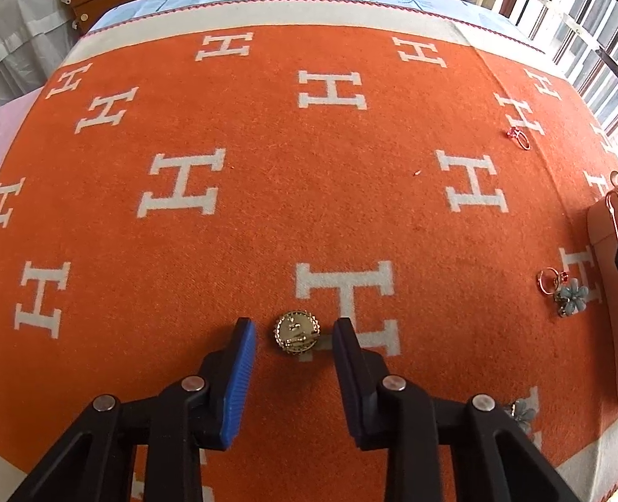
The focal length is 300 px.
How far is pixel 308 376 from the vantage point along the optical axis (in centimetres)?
12.2

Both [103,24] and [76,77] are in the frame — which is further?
[103,24]

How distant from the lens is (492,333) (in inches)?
5.16

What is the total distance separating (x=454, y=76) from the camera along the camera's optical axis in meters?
0.210

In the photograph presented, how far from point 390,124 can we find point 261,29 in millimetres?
160

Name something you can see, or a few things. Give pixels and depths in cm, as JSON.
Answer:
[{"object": "orange blanket", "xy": [253, 209], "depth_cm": 15.0}, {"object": "round gold brooch", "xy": [298, 331], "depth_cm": 12.6}]

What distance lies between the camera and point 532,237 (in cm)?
15.4

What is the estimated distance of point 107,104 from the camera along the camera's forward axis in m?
0.181

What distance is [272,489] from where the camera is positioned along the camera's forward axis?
0.332 ft

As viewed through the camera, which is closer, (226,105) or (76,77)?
(226,105)

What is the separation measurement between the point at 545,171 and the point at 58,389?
349mm

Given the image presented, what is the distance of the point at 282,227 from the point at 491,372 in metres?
0.130

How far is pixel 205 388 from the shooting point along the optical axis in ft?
0.247

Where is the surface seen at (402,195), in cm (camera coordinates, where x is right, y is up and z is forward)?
(5.1, 3.0, 15.8)

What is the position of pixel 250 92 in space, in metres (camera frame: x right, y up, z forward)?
(-0.039, 0.108, 0.184)

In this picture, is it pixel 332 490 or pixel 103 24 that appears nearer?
pixel 332 490

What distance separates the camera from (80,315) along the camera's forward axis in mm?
123

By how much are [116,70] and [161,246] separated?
0.202m
